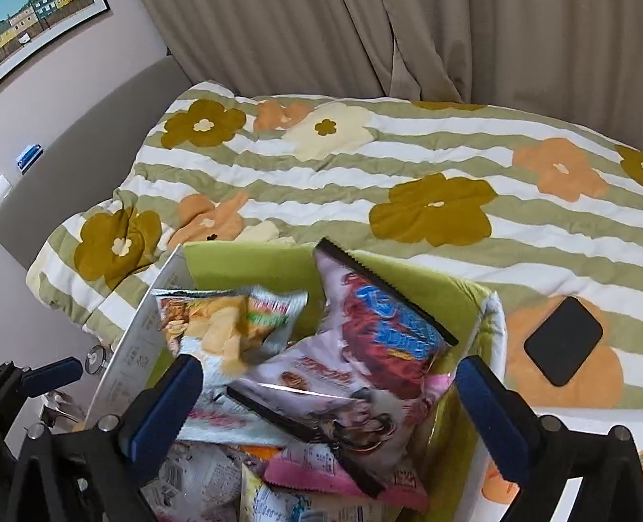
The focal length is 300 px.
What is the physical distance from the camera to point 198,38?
101.7 centimetres

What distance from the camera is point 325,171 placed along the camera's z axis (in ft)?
2.564

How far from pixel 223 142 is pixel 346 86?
606mm

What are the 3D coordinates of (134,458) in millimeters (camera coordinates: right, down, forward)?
(-50, 51, 55)

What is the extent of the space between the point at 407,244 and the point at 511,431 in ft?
1.733

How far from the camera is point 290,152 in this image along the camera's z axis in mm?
857

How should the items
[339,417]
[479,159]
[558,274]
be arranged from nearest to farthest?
[339,417], [558,274], [479,159]

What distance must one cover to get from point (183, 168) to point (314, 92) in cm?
73.1

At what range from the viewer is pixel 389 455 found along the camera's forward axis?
13.7cm

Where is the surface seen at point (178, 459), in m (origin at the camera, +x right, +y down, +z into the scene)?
(-0.114, 0.154, 0.178)

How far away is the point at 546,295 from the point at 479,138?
50.2cm

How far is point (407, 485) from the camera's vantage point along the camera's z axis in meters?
0.147

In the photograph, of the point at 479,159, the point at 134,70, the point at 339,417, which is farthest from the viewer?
the point at 134,70

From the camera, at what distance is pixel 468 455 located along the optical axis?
0.118 metres

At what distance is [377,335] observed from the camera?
14.2 cm

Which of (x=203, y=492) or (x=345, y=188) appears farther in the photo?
(x=345, y=188)

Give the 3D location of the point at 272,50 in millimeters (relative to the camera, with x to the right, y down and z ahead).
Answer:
(-214, -920, 1061)

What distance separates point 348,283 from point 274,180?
27.46 inches

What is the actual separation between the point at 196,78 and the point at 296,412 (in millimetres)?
1532

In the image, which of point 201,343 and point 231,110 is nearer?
point 201,343

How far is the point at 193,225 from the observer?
0.749 metres

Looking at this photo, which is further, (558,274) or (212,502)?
(558,274)

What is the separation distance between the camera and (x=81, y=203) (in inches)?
31.42
